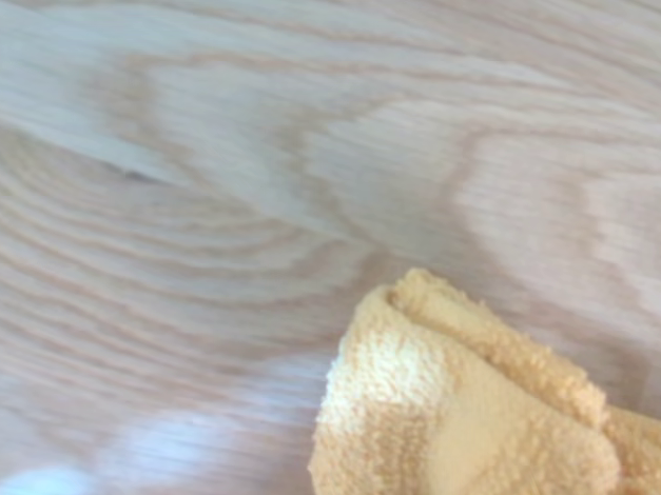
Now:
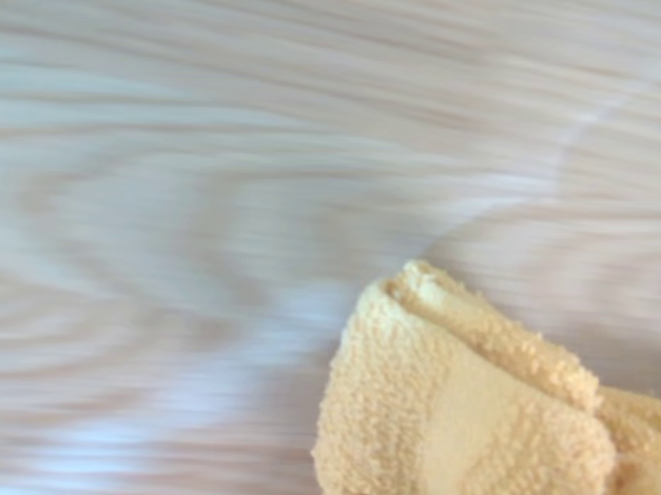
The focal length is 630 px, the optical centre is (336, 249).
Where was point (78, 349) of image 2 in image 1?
[309, 287]
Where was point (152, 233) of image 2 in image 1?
[390, 179]
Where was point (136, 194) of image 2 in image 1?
[378, 138]
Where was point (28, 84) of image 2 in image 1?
[284, 14]
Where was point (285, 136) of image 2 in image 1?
[530, 92]
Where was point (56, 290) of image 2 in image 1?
[293, 226]
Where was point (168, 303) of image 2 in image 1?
[398, 251]
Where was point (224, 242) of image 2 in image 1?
[458, 195]
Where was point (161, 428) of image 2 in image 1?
hidden
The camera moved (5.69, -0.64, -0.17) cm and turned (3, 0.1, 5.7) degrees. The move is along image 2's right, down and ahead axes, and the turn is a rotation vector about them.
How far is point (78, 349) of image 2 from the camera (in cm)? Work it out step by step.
In image 1: (309, 287)
Lens distortion: small
Without the rotation = (309, 287) rotated by (-3, -0.1, -5.7) degrees = (313, 323)
Shift in x = 313 − 78 = 235 px
Pixels from centre = 313 − 336 = -23 px
Depth = (focal length × move right − pixels from centre × move ahead) / shift = (630 × 5.69 − (-23) × (-0.17)) / 235 = (3584.7 − 3.91) / 235 = 3580.79 / 235 = 15.2 cm
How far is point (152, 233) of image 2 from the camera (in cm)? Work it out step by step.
In image 1: (390, 179)
Lens distortion: small
Without the rotation = (390, 179) rotated by (-3, -0.1, -5.7) degrees = (383, 207)
Shift in x = 383 − 152 = 231 px
Pixels from centre = 383 − 336 = 47 px
Depth = (focal length × move right − pixels from centre × move ahead) / shift = (630 × 5.69 − 47 × (-0.17)) / 231 = (3584.7 − (-7.99)) / 231 = 3592.69 / 231 = 15.6 cm
